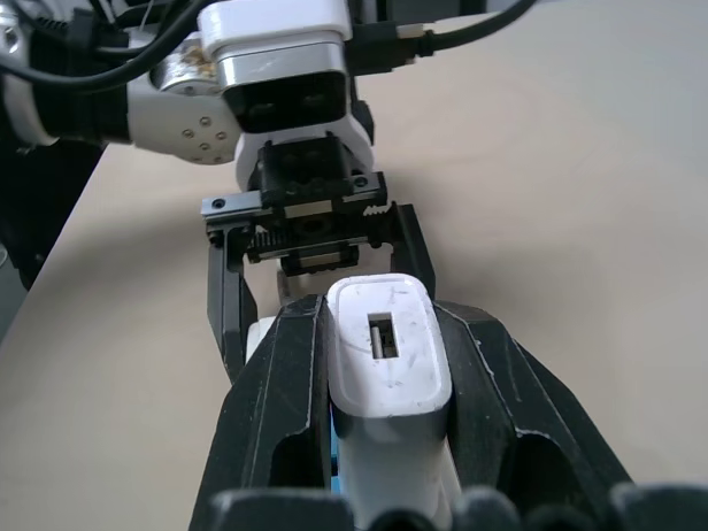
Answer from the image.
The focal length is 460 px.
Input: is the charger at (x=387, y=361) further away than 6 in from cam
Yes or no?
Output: no
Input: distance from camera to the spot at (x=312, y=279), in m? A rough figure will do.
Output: 0.23 m
